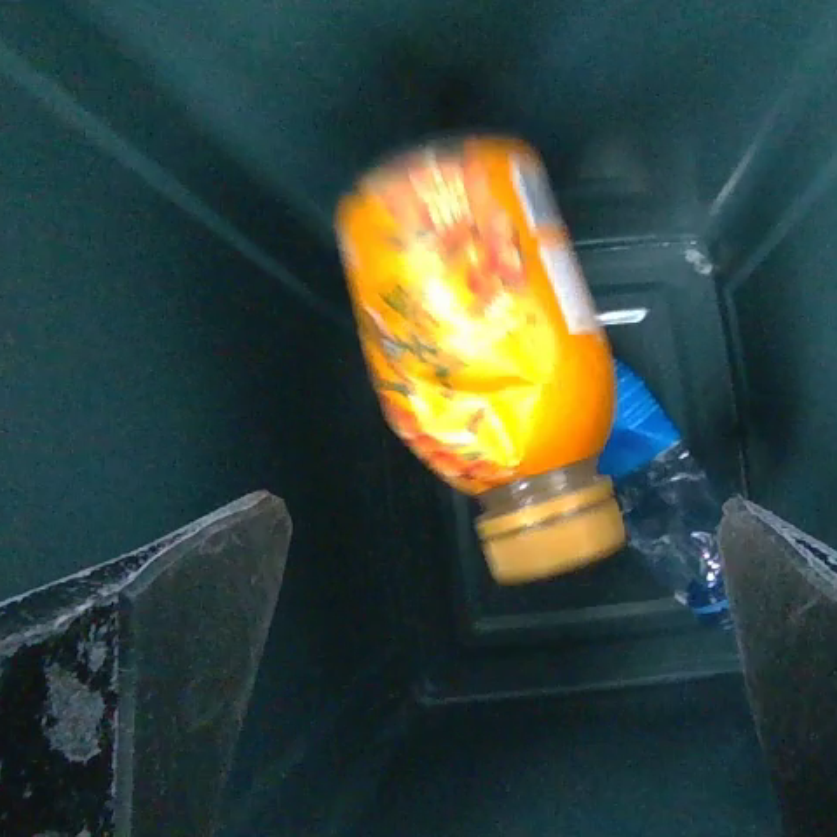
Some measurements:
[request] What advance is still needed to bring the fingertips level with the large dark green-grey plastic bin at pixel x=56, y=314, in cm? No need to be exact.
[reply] Close to 6 cm.
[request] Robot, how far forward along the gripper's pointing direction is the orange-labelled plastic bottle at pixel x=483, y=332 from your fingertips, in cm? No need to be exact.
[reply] 9 cm from the fingertips.
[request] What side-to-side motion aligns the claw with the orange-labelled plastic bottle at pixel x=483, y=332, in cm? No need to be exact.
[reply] That's 1 cm left.
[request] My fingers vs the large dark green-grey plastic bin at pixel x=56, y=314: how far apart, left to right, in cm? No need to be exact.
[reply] Probably 11 cm left.
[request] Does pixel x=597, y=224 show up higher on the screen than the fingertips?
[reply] Yes.
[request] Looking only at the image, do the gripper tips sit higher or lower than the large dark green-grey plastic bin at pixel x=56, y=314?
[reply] The gripper tips are lower in the image.
